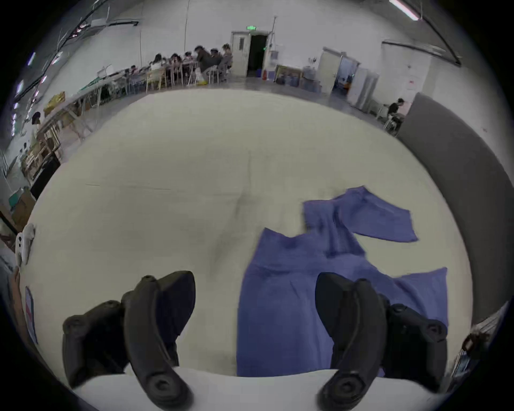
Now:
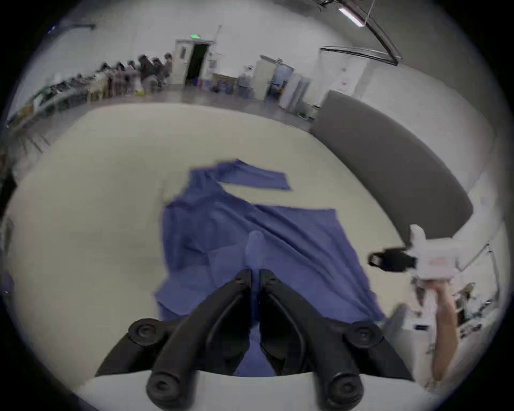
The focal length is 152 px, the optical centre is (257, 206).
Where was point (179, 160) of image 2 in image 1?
[277, 178]
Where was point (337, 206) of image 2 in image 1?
[445, 260]
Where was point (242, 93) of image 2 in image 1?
[308, 87]
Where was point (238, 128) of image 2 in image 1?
[336, 128]
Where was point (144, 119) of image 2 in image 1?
[208, 105]
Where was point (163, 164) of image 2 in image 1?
[248, 184]
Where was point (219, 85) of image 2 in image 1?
[284, 77]
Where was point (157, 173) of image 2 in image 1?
[239, 206]
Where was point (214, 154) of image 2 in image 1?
[327, 171]
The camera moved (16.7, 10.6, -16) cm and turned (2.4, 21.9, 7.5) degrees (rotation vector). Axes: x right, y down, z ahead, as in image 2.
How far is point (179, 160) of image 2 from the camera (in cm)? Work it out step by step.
Match in image 1: (277, 178)
Lens distortion: too large to triangulate
Depth by eye ≈ 41.8 cm
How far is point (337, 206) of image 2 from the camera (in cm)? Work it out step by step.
Match in image 1: (445, 260)
Lens distortion: too large to triangulate
Depth by eye ≈ 54.8 cm
